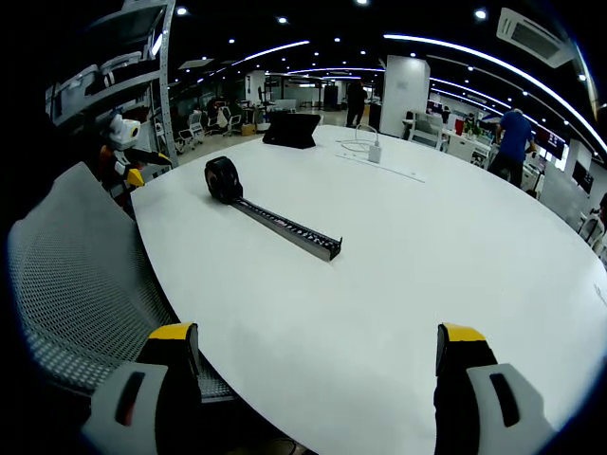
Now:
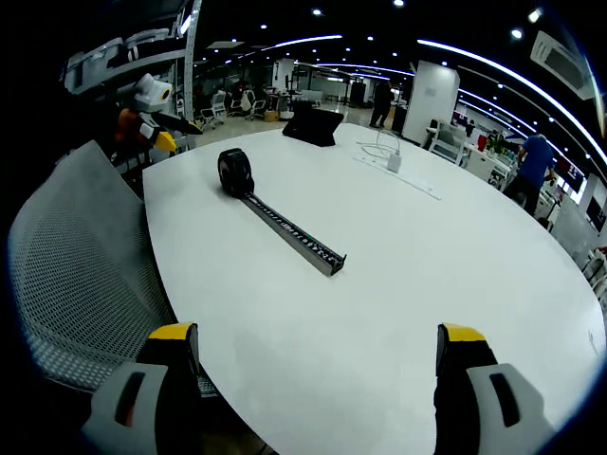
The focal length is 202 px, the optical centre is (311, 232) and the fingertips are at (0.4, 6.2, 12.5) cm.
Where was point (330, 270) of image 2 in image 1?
[329, 255]
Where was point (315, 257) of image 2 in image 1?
[311, 245]
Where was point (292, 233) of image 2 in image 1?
[286, 227]
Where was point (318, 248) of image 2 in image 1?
[313, 237]
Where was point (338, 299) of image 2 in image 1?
[337, 284]
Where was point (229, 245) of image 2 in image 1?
[225, 246]
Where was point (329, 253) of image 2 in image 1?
[325, 239]
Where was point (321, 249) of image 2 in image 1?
[317, 237]
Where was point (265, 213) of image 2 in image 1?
[257, 214]
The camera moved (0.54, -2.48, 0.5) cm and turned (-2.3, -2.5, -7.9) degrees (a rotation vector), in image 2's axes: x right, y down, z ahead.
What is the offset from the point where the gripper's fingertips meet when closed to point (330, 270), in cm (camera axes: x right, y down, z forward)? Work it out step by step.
Same point in image 1: (329, 255)
Lens distortion: small
With the camera's turn undone = (329, 255) rotated by (2.3, 2.5, 7.9) degrees = (335, 250)
Disparity in y = 250 - 270 = -20 px
Pixels from centre = 250 - 232 = 18 px
Depth = (focal length × move down - pixels from centre × move ahead) / disparity = (202 × (-2.48) - 18 × 0.5) / (-20) = (-500.96 - 9) / (-20) = -509.96 / (-20) = 25.5 cm
Right of the camera = (x - centre x) × depth / focal length = (330 - 311) × 25.5 / 202 = 2.4 cm
Down from the camera = (y - centre y) × depth / focal length = (270 - 232) × 25.5 / 202 = 4.8 cm
Offset = (right, down, depth) - fingertips = (2.4, 4.8, 25.5) - (0.4, 6.2, 12.5) = (2.0, -1.4, 13.0) cm
Between the fingers? no
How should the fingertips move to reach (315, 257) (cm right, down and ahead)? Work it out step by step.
Same point in image 1: (311, 245)
Lens distortion: small
With the camera's turn undone = (311, 245) rotated by (2.3, 2.5, 7.9) degrees = (319, 237)
Disparity in y = 237 - 257 = -20 px
Pixels from centre = 237 - 232 = 5 px
Depth = (focal length × move down - pixels from centre × move ahead) / disparity = (202 × (-2.48) - 5 × 0.5) / (-20) = (-500.96 - 2.5) / (-20) = -503.46 / (-20) = 25.2 cm
Right of the camera = (x - centre x) × depth / focal length = (315 - 311) × 25.2 / 202 = 0.5 cm
Down from the camera = (y - centre y) × depth / focal length = (257 - 232) × 25.2 / 202 = 3.1 cm
Offset = (right, down, depth) - fingertips = (0.5, 3.1, 25.2) - (0.4, 6.2, 12.5) = (0.1, -3.1, 12.7) cm
Between the fingers? no
